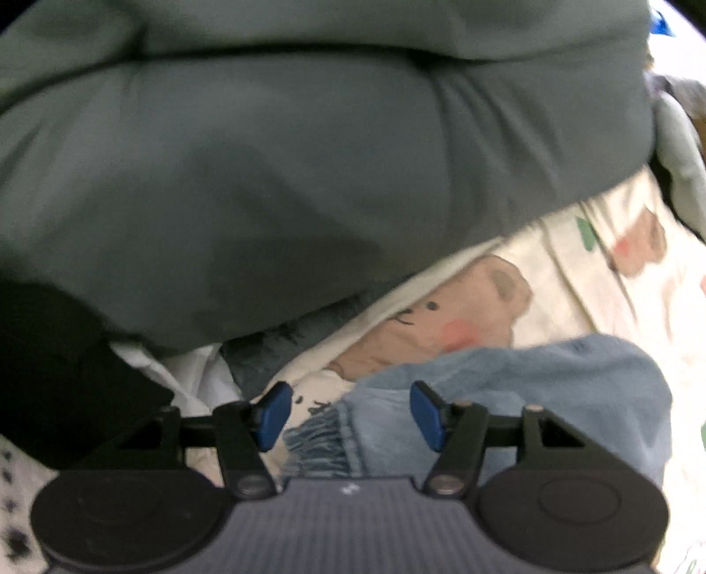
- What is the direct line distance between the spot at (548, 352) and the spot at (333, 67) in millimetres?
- 236 millimeters
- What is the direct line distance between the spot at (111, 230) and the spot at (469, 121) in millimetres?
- 219 millimeters
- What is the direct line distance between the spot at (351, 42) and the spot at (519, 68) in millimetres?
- 132 millimeters
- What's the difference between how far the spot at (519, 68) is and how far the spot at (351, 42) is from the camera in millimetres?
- 39 millimeters
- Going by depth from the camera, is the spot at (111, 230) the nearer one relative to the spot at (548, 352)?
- Yep
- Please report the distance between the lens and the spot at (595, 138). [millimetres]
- 228 millimeters
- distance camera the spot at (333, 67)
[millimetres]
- 128 millimeters
